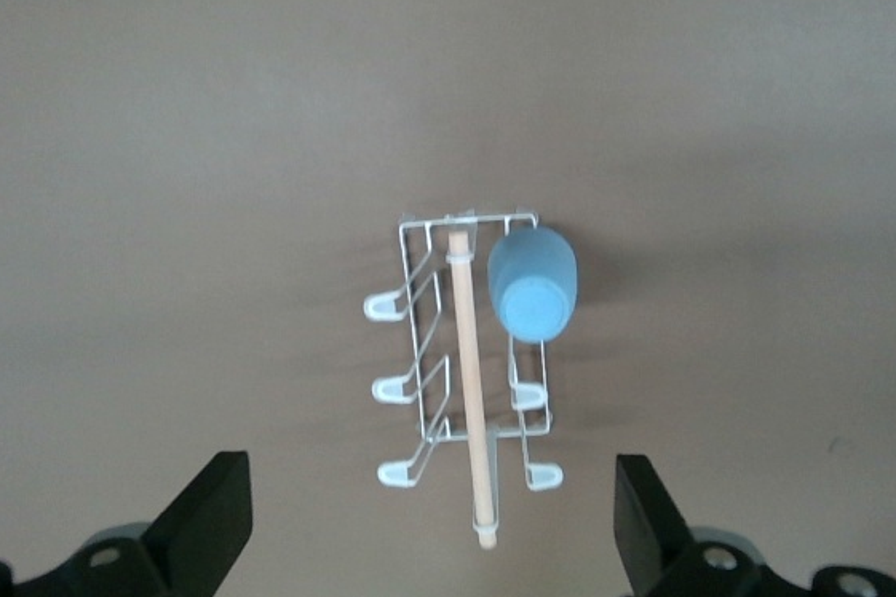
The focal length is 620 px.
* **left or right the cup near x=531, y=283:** right
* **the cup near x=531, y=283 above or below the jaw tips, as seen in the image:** above
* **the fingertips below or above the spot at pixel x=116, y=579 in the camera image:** above
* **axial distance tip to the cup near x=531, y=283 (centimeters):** 29.4
